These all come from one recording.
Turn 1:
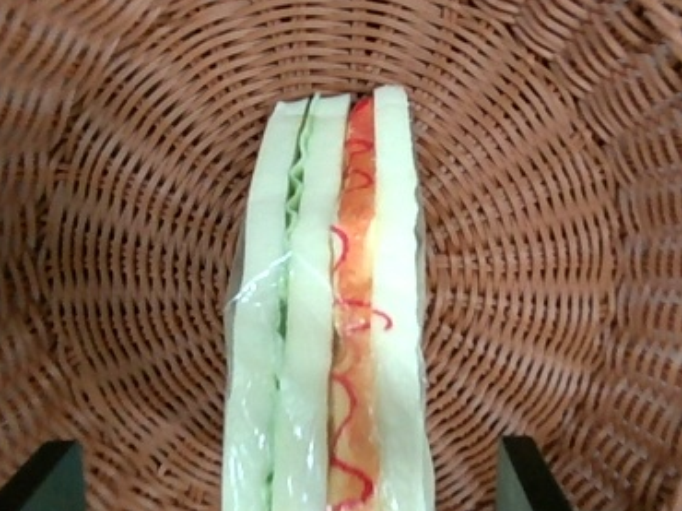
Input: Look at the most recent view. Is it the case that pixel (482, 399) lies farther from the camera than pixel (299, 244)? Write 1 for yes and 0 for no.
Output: 1
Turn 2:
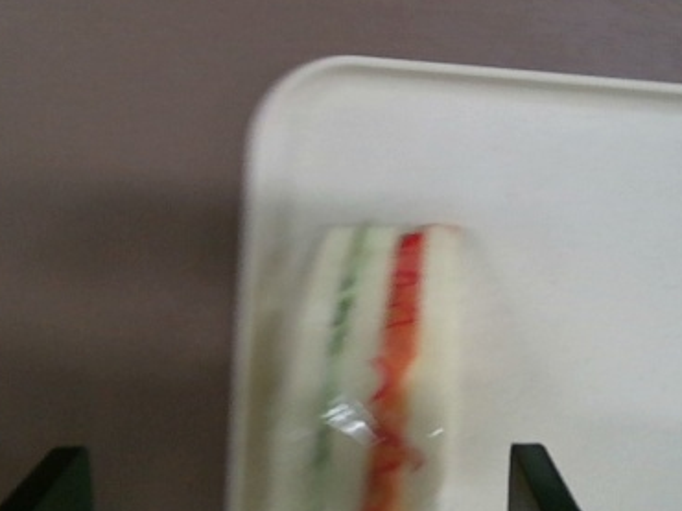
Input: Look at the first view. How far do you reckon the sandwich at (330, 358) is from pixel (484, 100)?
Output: 4.7 inches
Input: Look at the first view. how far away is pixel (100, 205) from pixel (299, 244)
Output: 4.2 inches
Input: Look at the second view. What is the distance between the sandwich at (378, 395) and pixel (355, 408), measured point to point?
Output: 0.3 inches
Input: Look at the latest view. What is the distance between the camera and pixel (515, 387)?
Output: 10.5 inches
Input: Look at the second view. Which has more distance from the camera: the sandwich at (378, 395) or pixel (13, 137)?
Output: pixel (13, 137)
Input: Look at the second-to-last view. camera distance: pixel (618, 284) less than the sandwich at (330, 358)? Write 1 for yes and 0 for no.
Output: 0
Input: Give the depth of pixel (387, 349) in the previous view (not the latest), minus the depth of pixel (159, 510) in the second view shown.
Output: -4.5 inches
